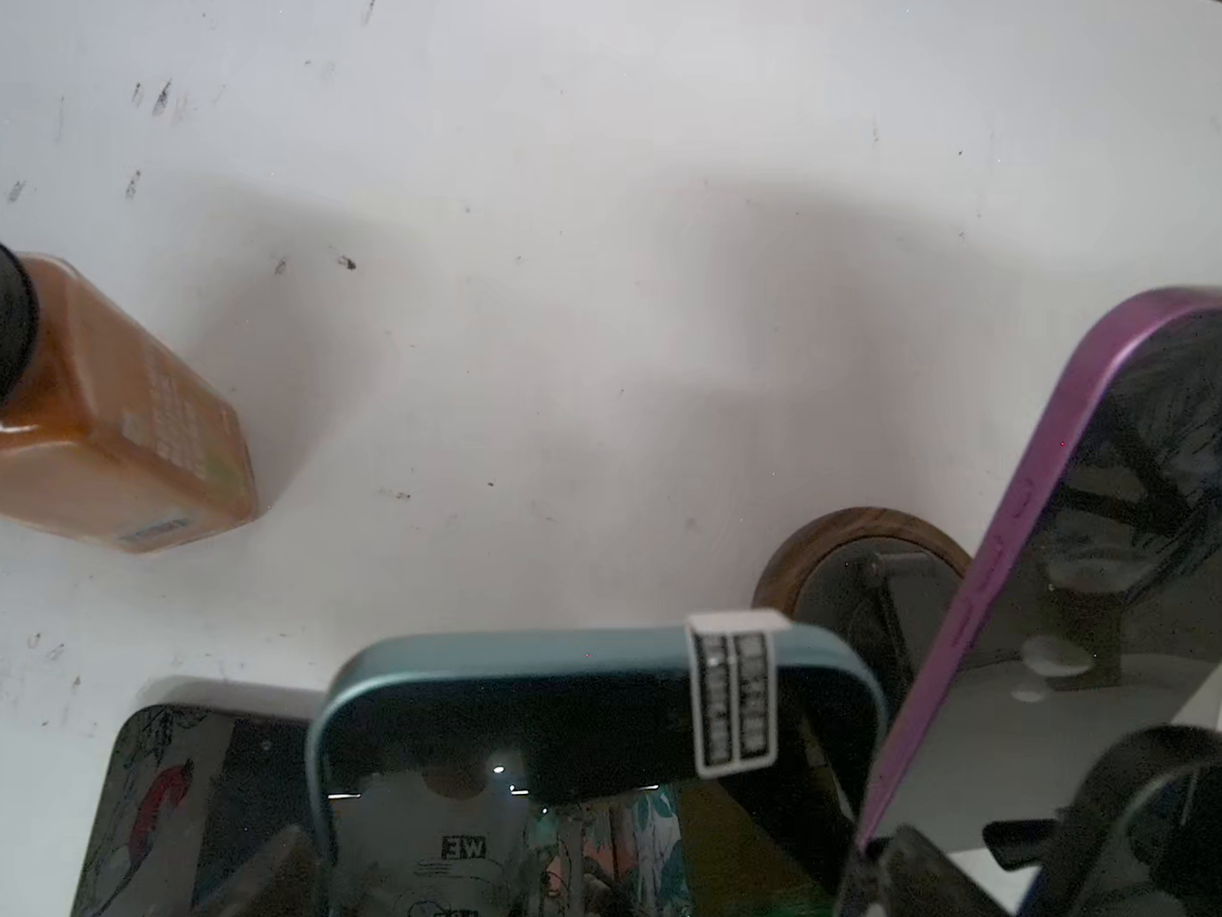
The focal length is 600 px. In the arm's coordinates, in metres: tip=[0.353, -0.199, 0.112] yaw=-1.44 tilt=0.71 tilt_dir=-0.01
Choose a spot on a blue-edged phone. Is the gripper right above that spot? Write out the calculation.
Blue-edged phone: at (589, 843)
Where the gripper would land: (588, 860)
Gap right in the image: about -0.002 m
Gap up in the image: about 0.006 m
Image right, in the arm's axes = (cos(yaw), sin(yaw)) = (cos(-1.44), sin(-1.44)) = (0.130, -0.991)
Image up, in the arm's axes = (-sin(yaw), cos(yaw)) = (0.991, 0.130)
Move = gap right * image right + gap up * image up = -0.002 * (0.130, -0.991) + 0.006 * (0.991, 0.130) = (0.006, 0.003) m
Goal = tip + move = (0.353, -0.199) + (0.006, 0.003) = (0.359, -0.196) m
Length of the move = sqrt(0.006^2 + 0.003^2) = 0.007 m
Lined up (within 0.02 m)? 0.007 < 0.02, so yes
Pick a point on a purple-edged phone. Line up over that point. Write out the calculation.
Purple-edged phone: at (1126, 548)
Where the gripper would land: (588, 860)
Gap right in the image: about 0.100 m
Gap up in the image: about 0.047 m
Image right, in the arm's axes = (cos(yaw), sin(yaw)) = (cos(-1.44), sin(-1.44)) = (0.130, -0.991)
Image up, in the arm's axes = (-sin(yaw), cos(yaw)) = (0.991, 0.130)
Move = gap right * image right + gap up * image up = 0.100 * (0.130, -0.991) + 0.047 * (0.991, 0.130) = (0.060, -0.093) m
Goal = tip + move = (0.353, -0.199) + (0.060, -0.093) = (0.413, -0.292) m
Length of the move = sqrt(0.060^2 + (-0.093)^2) = 0.111 m
Already lined up (within 0.02 m)? 0.111 >= 0.02, so no
